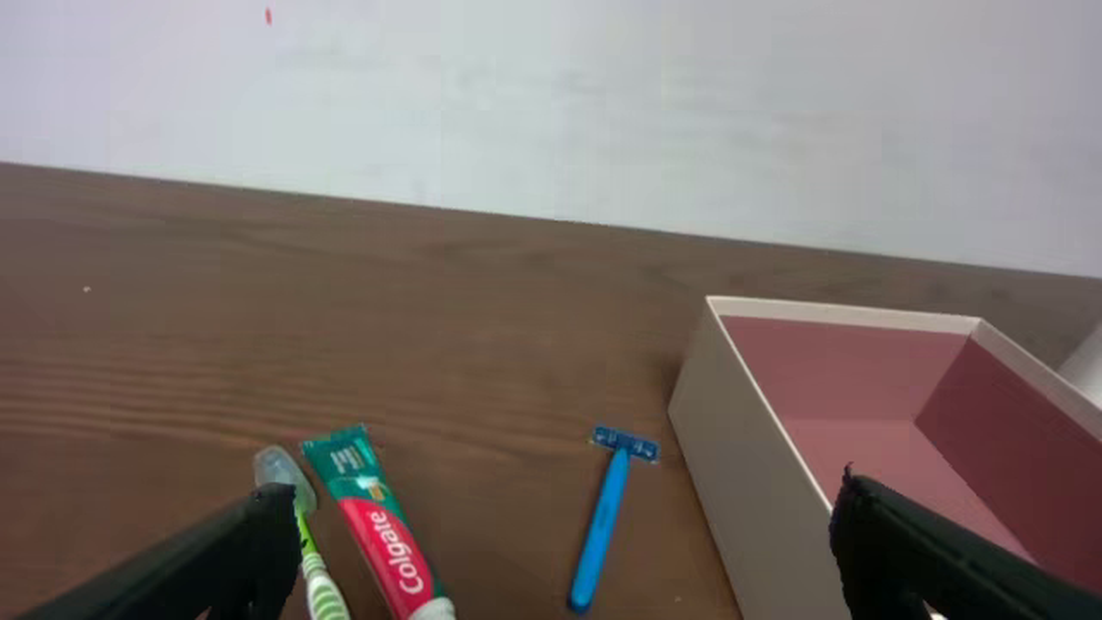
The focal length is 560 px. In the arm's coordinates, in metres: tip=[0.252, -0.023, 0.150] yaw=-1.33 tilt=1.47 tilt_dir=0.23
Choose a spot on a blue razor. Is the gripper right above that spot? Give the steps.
Blue razor: pixel (606, 507)
Spot straight below the gripper: below the picture
Offset right in the picture ≈ 0.052 m
Offset up in the picture ≈ 0.126 m
Picture right, in the arm's axes = (cos(yaw), sin(yaw)) = (cos(-1.33), sin(-1.33)) = (0.238, -0.971)
Picture up, in the arm's axes = (-sin(yaw), cos(yaw)) = (0.971, 0.238)
Move = offset right × picture right + offset up × picture up = 0.052 × (0.238, -0.971) + 0.126 × (0.971, 0.238) = (0.135, -0.021) m
Target = tip + move = (0.252, -0.023) + (0.135, -0.021) = (0.387, -0.044) m
Length of the move = √(0.135² + (-0.021)²) = 0.137 m
Lined up (within 0.02 m)? 0.137 ≥ 0.02, so no
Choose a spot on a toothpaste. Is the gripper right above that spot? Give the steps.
Toothpaste: pixel (383, 543)
Spot straight below the gripper: below the picture
Offset right in the picture ≈ -0.051 m
Offset up in the picture ≈ 0.089 m
Picture right, in the arm's axes = (cos(yaw), sin(yaw)) = (cos(-1.33), sin(-1.33)) = (0.238, -0.971)
Picture up, in the arm's axes = (-sin(yaw), cos(yaw)) = (0.971, 0.238)
Move = offset right × picture right + offset up × picture up = -0.051 × (0.238, -0.971) + 0.089 × (0.971, 0.238) = (0.074, 0.071) m
Target = tip + move = (0.252, -0.023) + (0.074, 0.071) = (0.326, 0.048) m
Length of the move = √(0.074² + 0.071²) = 0.103 m
Lined up (within 0.02 m)? 0.103 ≥ 0.02, so no
